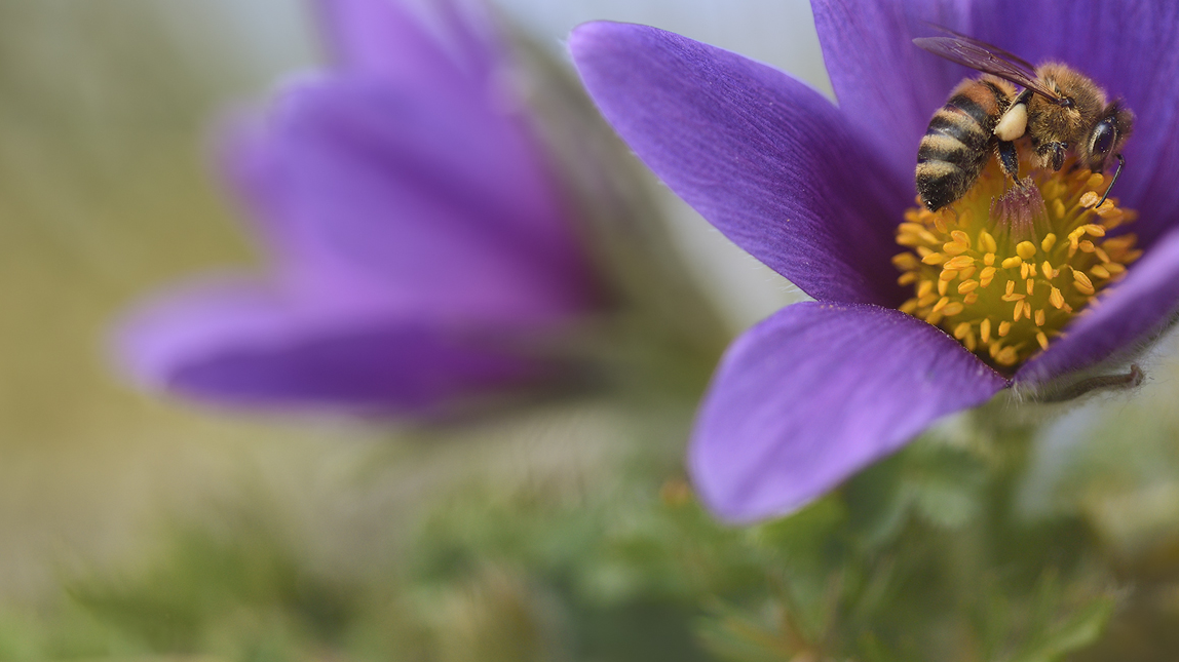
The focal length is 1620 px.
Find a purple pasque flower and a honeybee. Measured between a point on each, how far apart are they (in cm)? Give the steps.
Purple pasque flower: pixel (862, 146), depth ≈ 9.5 cm
Honeybee: pixel (1011, 118), depth ≈ 9.1 cm
Gap in the image plane ≈ 0.8 cm
Depth gap = 9.5 - 9.1 = 0.4 cm
Straight-line distance = √(gap in the image plane² + depth gap²) = √(0.8² + 0.4²) = 0.9 cm
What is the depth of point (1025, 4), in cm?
9.6
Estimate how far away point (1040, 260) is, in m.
0.09
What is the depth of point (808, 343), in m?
0.08
